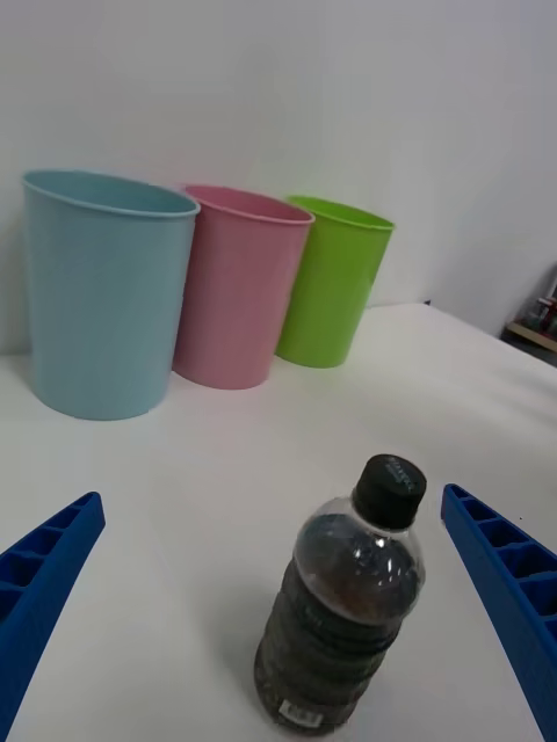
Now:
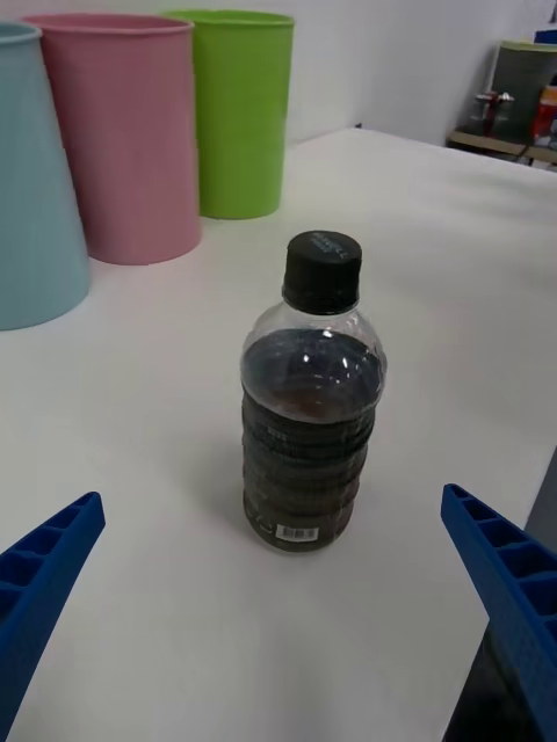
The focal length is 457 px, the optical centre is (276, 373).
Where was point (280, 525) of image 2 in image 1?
[286, 701]
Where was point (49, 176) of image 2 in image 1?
[167, 308]
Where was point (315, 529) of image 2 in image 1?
[319, 715]
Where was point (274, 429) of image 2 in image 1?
[311, 611]
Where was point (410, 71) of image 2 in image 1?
[481, 268]
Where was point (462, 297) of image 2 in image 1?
[498, 498]
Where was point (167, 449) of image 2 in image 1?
[195, 580]
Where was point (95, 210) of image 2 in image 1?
[189, 335]
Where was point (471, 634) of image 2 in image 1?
out of view
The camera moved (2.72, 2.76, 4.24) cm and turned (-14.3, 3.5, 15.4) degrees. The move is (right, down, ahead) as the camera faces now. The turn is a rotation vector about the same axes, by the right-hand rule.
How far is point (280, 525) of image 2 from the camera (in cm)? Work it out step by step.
Same point in image 1: (286, 701)
Lens distortion: small
Corrected for the turn = (286, 701) rotated by (14.3, -3.5, -15.4) degrees = (320, 543)
Parallax in x = 320 - 280 = 40 px
Pixels from centre = 320 - 276 = 44 px
Depth = (focal length * move right - pixels from centre * move ahead) / parallax = (457 * 2.72 - 44 * 4.24) / 40 = (1243.04 - 186.56) / 40 = 1056.48 / 40 = 26.4 cm
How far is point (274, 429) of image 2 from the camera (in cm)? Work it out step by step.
Same point in image 1: (311, 611)
Lens distortion: small
Corrected for the turn = (311, 611) rotated by (14.3, -3.5, -15.4) degrees = (323, 468)
Parallax in x = 323 - 274 = 49 px
Pixels from centre = 323 - 276 = 47 px
Depth = (focal length * move right - pixels from centre * move ahead) / parallax = (457 * 2.72 - 47 * 4.24) / 49 = (1243.04 - 199.28) / 49 = 1043.76 / 49 = 21.3 cm
